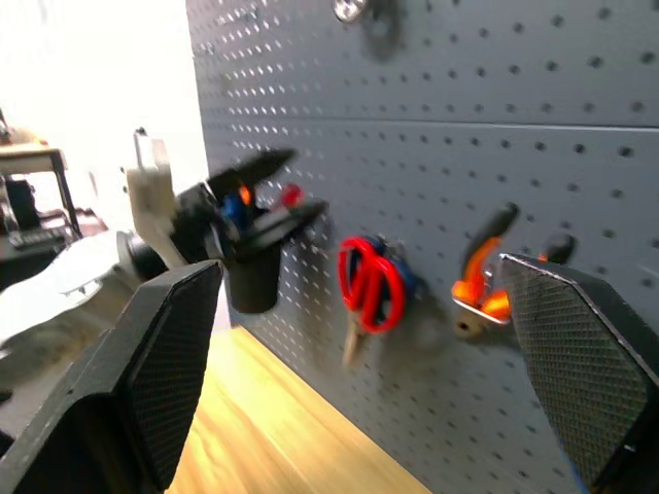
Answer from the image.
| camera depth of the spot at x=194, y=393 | 0.082m. |
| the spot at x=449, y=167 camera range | 0.322m. |
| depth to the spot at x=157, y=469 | 0.067m. |
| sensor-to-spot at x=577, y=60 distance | 0.236m. |
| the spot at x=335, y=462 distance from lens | 0.478m. |
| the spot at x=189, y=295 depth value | 0.081m. |
